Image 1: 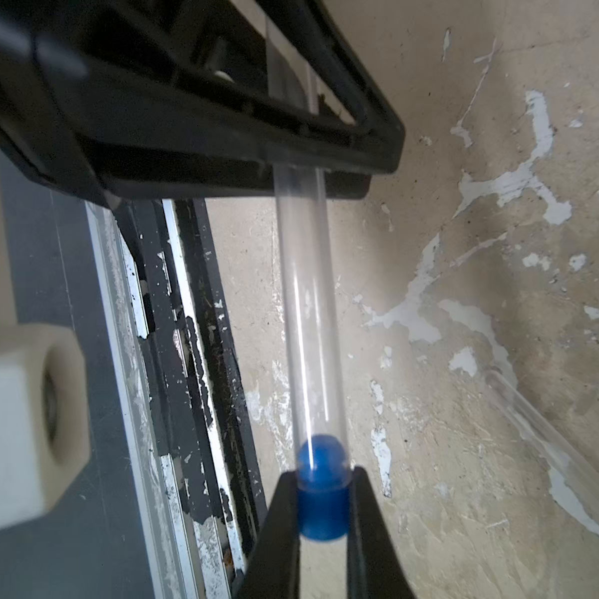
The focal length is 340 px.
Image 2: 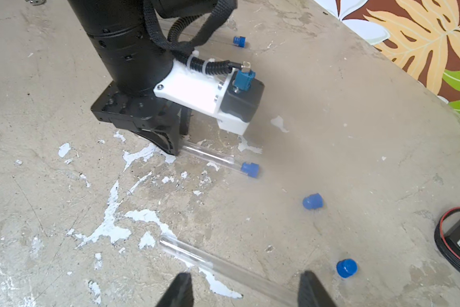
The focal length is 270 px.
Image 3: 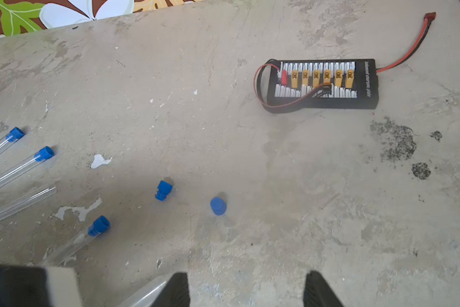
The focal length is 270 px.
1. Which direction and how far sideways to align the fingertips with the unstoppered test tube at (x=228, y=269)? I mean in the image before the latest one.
1.8 cm to the left
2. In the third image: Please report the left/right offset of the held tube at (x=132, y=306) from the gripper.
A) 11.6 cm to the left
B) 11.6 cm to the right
A
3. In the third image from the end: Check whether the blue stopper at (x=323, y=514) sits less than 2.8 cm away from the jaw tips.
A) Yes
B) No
A
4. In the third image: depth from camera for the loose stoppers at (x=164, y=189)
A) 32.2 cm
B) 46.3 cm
A
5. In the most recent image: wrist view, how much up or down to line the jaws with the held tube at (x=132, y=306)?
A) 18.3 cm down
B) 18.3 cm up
A
